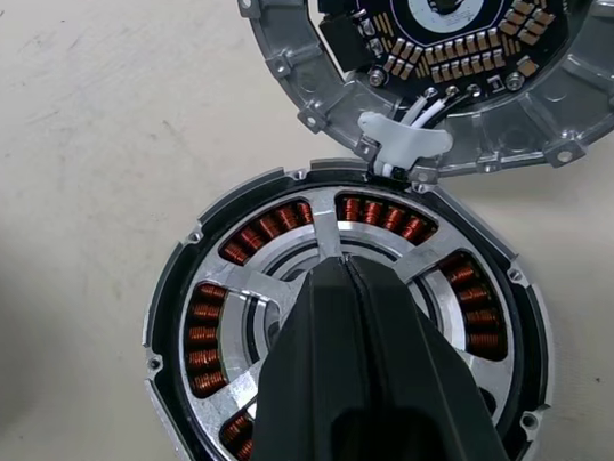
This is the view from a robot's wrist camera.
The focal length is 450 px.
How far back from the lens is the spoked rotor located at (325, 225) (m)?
It's about 0.124 metres away.
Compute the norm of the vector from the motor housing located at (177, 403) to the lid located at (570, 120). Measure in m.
Around 0.109 metres.
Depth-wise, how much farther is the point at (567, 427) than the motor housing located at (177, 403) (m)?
Depth difference is 0.021 metres.
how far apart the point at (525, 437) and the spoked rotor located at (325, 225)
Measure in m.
Estimated: 0.066 metres.
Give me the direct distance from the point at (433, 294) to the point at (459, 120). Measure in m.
About 0.044 metres.
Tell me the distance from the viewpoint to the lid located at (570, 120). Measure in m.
I'd say 0.103 metres.
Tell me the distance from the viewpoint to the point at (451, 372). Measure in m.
That's 0.066 metres.
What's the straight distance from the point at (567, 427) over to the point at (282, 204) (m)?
Around 0.097 metres.
